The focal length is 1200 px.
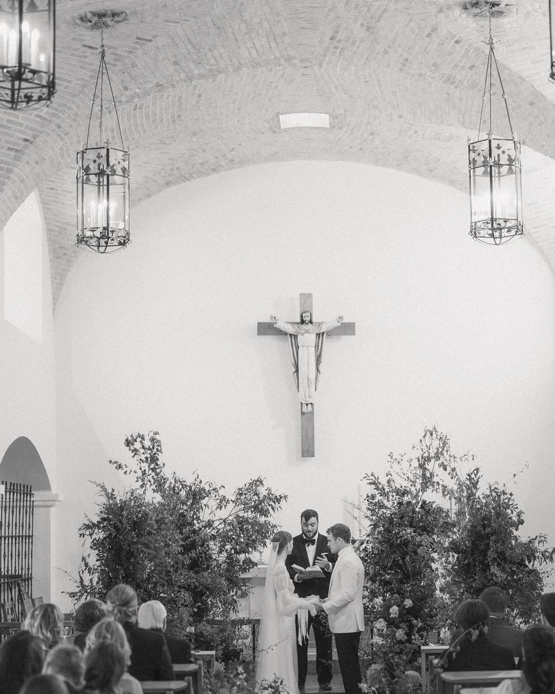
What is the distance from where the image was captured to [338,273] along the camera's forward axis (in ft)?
50.5

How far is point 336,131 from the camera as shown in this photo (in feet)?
47.2

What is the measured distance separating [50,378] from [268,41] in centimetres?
549

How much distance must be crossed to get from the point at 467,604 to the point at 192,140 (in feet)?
29.2

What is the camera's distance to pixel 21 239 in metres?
14.2

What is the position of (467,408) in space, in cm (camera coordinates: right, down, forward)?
(240, 77, 1510)

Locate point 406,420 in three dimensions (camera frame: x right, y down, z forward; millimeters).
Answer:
(1623, 933, 15095)

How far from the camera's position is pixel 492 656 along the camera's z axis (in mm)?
6578

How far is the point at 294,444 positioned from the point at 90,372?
9.00 ft

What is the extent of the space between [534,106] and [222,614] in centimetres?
586

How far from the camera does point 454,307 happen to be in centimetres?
1528

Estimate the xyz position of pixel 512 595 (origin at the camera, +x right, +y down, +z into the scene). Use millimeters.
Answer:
(1782, 1888, 9041)

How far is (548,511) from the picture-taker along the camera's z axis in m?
15.0

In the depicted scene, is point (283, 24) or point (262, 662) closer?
point (262, 662)

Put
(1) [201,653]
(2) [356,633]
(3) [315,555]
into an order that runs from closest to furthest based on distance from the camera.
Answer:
(1) [201,653]
(2) [356,633]
(3) [315,555]

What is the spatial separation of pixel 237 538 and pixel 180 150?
6.47m

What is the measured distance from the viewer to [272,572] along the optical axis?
915 centimetres

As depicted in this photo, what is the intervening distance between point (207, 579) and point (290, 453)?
5770mm

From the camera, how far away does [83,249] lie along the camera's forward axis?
601 inches

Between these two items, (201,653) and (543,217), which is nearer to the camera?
(201,653)

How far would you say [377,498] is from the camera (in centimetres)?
980

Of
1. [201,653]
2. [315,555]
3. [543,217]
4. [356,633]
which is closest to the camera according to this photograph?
[201,653]
